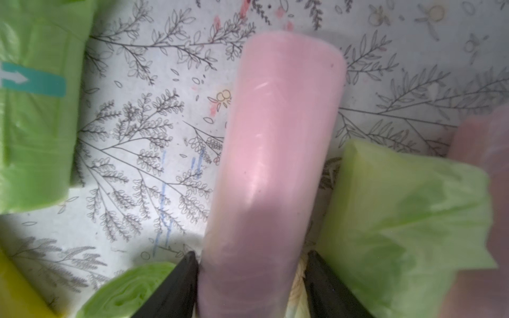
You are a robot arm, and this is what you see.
whats the distance gripper tips -> the stickered green roll @ (115, 301)
=> ~7.6 cm
